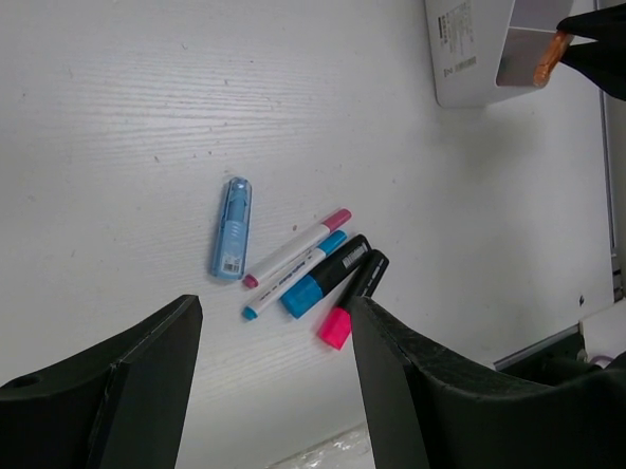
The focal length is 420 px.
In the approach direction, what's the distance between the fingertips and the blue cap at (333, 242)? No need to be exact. roughly 0.17 metres
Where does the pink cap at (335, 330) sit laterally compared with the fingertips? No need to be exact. right: 0.05 metres
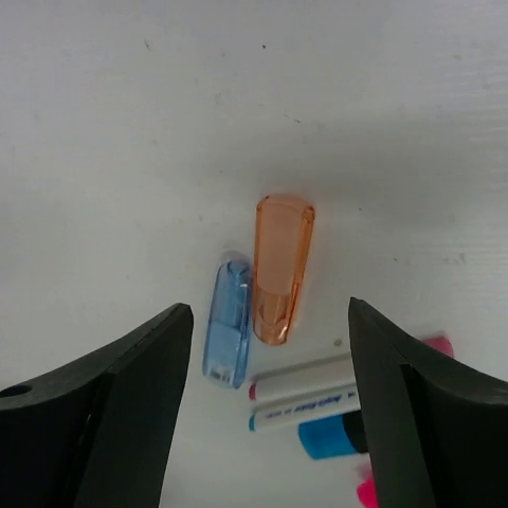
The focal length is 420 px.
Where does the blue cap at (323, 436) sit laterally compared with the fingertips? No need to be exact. right: 0.03 metres
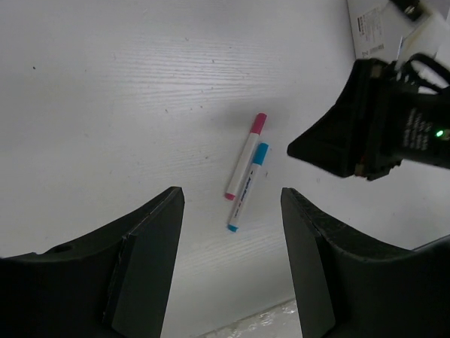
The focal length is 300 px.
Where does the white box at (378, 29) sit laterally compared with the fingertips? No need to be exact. right: 0.21 metres
